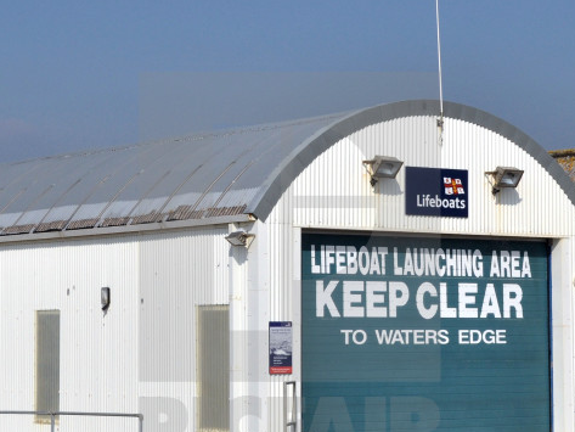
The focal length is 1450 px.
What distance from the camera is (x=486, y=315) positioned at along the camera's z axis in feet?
74.7

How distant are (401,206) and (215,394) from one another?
13.5 feet

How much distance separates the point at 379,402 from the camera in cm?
2130

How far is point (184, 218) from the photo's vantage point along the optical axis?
66.7 ft

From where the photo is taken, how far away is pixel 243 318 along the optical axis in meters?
19.3

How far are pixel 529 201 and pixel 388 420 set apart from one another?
14.3 feet

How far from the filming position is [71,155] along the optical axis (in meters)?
26.7

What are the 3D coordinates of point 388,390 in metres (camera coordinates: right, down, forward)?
(1.49, 2.57, 21.39)

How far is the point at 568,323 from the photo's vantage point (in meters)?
23.4

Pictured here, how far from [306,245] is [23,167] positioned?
841 cm

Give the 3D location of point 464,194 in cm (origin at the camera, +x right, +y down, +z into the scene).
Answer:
(273, -34, 2224)

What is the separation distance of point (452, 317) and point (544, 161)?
309cm

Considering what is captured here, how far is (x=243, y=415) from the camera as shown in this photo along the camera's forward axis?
63.2 ft

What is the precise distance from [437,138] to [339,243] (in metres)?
2.42

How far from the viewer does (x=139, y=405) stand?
20.8m

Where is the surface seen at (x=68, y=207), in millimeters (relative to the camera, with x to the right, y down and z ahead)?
(-3476, -135, 22976)

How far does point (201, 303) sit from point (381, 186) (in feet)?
10.8

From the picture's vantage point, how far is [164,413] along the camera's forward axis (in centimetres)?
2043
